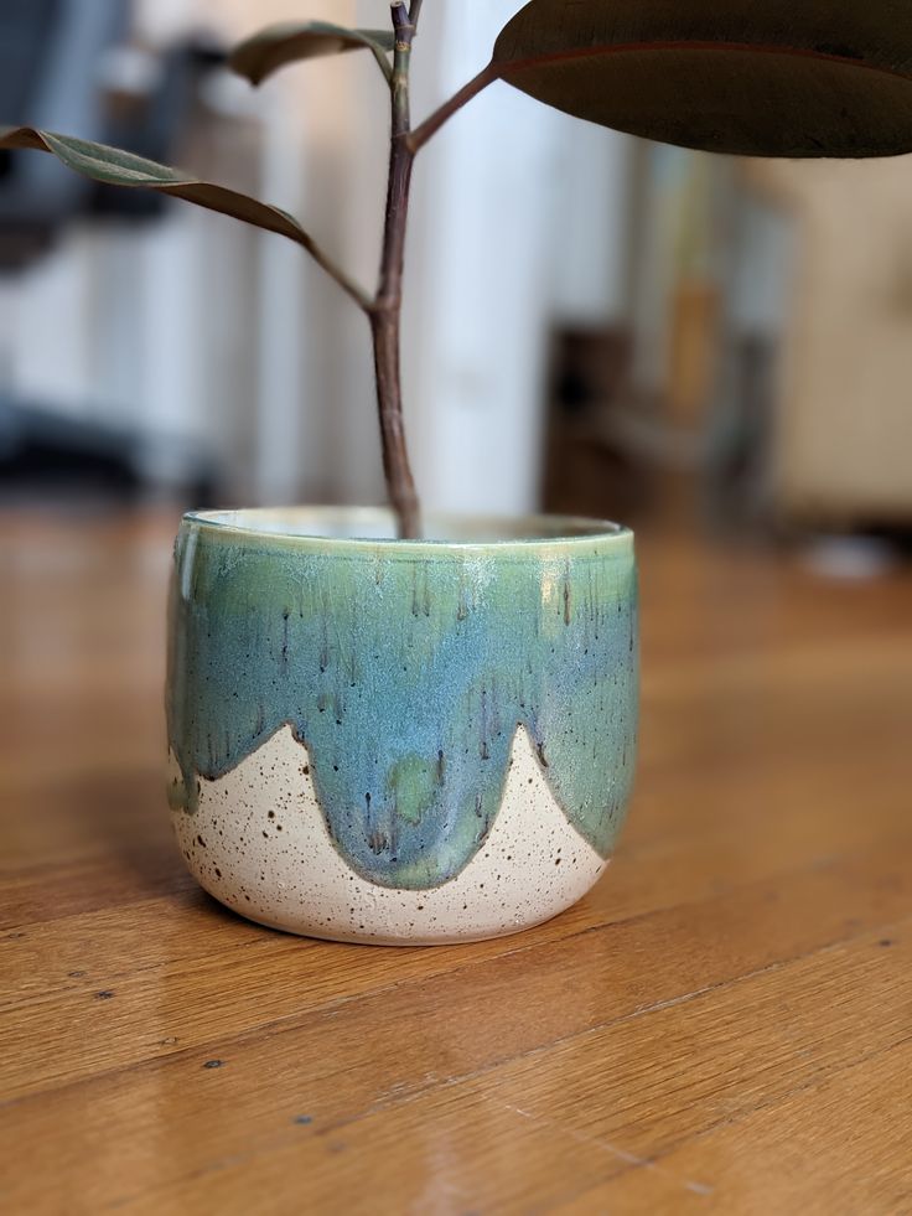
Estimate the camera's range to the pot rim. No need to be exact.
78 centimeters
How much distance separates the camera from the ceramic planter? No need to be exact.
65 centimeters
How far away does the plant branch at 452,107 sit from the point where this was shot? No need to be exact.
67 centimeters
